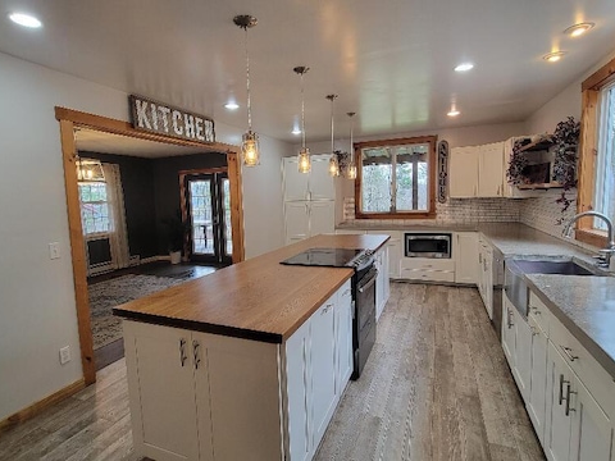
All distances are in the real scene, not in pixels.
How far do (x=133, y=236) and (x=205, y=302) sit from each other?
21.3 feet

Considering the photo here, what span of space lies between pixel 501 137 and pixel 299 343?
4.88 metres

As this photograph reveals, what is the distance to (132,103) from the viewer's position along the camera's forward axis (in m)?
2.98

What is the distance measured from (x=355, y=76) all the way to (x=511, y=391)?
265 centimetres

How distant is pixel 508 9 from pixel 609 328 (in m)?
1.66

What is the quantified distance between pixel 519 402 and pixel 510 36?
2.39m

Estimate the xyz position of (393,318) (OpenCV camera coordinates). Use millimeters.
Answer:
(972, 993, 3899)

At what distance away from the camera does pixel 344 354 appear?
2387mm

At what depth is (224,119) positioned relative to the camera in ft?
13.8

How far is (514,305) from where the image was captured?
2.48m

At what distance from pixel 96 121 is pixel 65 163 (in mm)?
442

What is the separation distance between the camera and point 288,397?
1.50m

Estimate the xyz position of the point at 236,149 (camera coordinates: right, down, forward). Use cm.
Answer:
(-96, -109, 458)

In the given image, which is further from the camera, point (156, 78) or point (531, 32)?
point (156, 78)

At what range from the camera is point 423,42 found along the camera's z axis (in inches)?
88.7

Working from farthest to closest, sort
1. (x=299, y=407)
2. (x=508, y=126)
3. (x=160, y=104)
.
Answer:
(x=508, y=126), (x=160, y=104), (x=299, y=407)

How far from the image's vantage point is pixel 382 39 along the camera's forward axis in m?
2.17

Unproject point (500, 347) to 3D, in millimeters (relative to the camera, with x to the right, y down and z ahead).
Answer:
(1726, 1053, 3123)

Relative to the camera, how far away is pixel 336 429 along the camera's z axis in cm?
211

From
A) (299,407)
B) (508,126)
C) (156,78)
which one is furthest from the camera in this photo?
(508,126)

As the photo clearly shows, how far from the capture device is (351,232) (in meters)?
5.40

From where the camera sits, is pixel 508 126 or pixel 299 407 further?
pixel 508 126

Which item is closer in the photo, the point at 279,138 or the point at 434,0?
the point at 434,0
